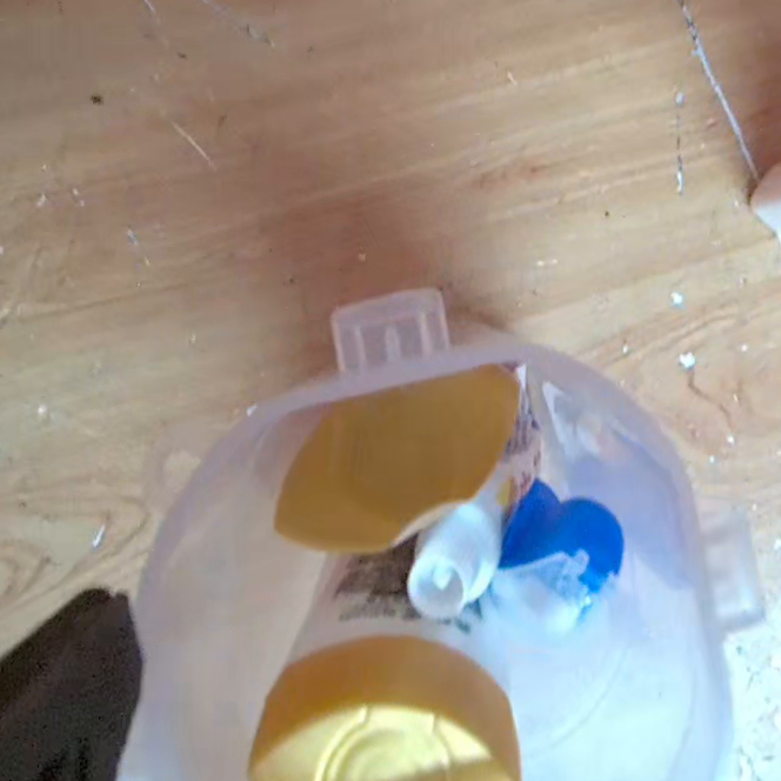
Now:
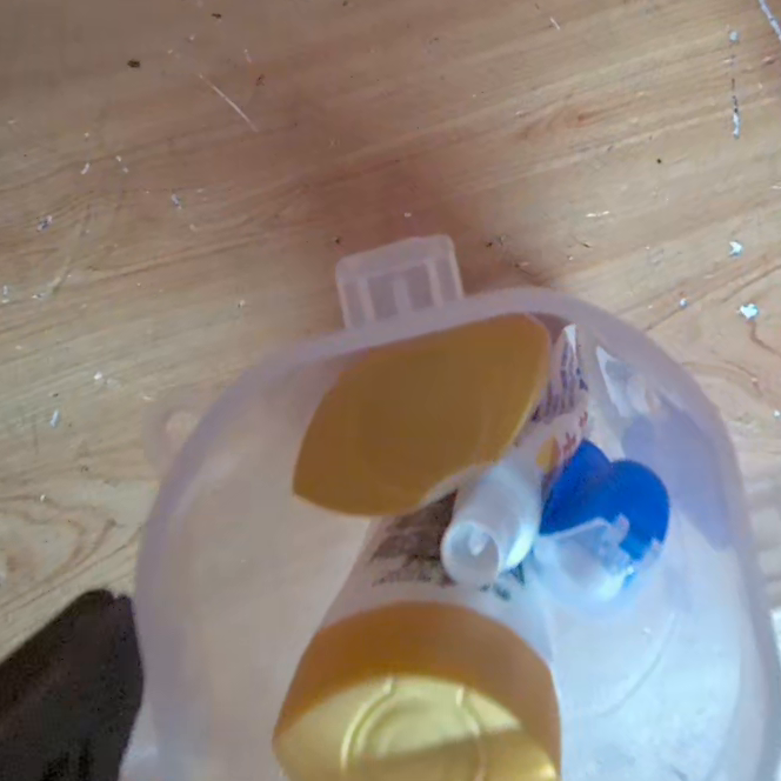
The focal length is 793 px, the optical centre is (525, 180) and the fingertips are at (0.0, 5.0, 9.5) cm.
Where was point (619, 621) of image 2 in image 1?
[570, 655]
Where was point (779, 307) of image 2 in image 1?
[716, 357]
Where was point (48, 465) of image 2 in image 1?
out of view
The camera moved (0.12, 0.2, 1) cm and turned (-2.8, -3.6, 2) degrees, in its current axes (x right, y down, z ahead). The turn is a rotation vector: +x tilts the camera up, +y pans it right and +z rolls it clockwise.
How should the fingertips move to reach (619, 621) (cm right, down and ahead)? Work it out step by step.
Match in image 1: (570, 655)
Lens distortion: small, but non-square pixels can throw off triangulation
Estimated depth ≈ 12.3 cm
Right of the camera ≈ 1.5 cm
Down from the camera ≈ 6.4 cm
From the fingertips = (right, down, depth) − fingertips = (1.5, 6.4, 12.3) − (0.0, 5.0, 9.5) = (1.5, 1.4, 2.8) cm
Between the fingers? no
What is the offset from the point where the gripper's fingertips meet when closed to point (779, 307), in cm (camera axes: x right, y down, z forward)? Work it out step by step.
Match in image 1: (716, 357)
Lens distortion: small
With the camera's turn undone = (716, 357) rotated by (2.8, 3.6, -2) degrees = (773, 312)
Disparity in x = 773 − 779 = -6 px, too small to triangulate
Estimated depth ≈ 24.2 cm
Right of the camera ≈ 7.7 cm
Down from the camera ≈ 3.6 cm
From the fingertips = (right, down, depth) − fingertips = (7.7, 3.6, 24.2) − (0.0, 5.0, 9.5) = (7.7, -1.4, 14.7) cm
Between the fingers? no
